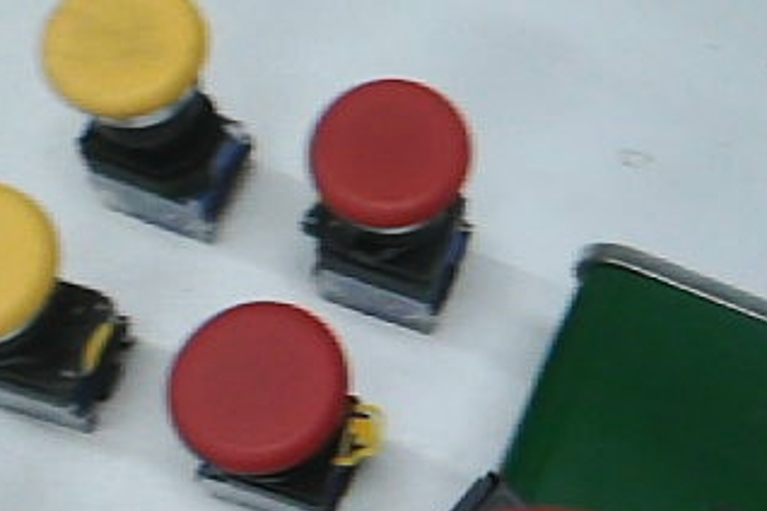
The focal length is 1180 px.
**Question:** Let me know the depth of the red button at (261, 374).
**Answer:** 9.8 inches.

**Question:** What's the grasp width for the red button at (261, 374)?
**Answer:** 1.4 inches.

